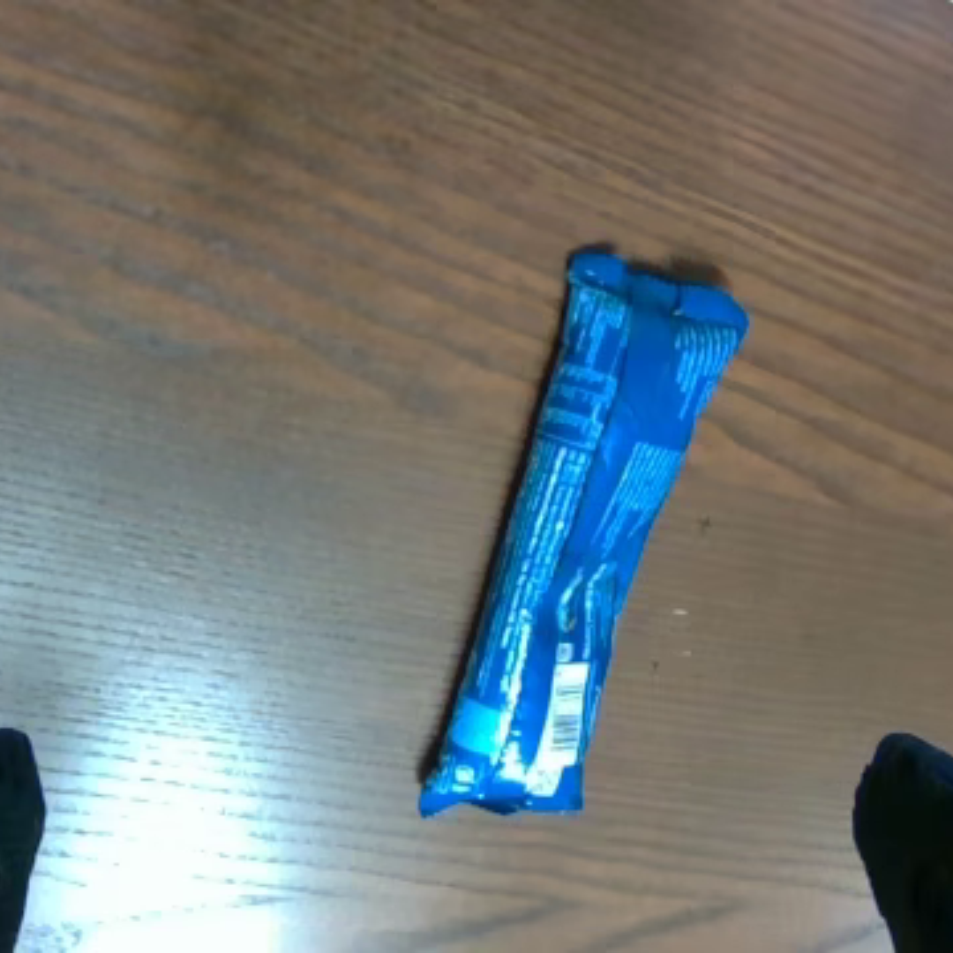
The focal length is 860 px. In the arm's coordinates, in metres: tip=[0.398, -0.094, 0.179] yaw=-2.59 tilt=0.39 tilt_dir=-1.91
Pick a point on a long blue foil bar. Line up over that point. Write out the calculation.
Long blue foil bar: at (652, 334)
Spot straight below the gripper: (256, 464)
Gap right in the picture ≈ 0.120 m
Gap up in the picture ≈ 0.041 m
Picture right, in the arm's axes = (cos(yaw), sin(yaw)) = (cos(-2.59), sin(-2.59)) = (-0.852, -0.524)
Picture up, in the arm's axes = (-sin(yaw), cos(yaw)) = (0.524, -0.852)
Move = gap right × picture right + gap up × picture up = 0.120 × (-0.852, -0.524) + 0.041 × (0.524, -0.852) = (-0.081, -0.098) m
Target = tip + move = (0.398, -0.094) + (-0.081, -0.098) = (0.317, -0.192) m
Distance to move = √((-0.081)² + (-0.098)²) = 0.127 m
Already lined up (within 0.02 m)? 0.127 ≥ 0.02, so no
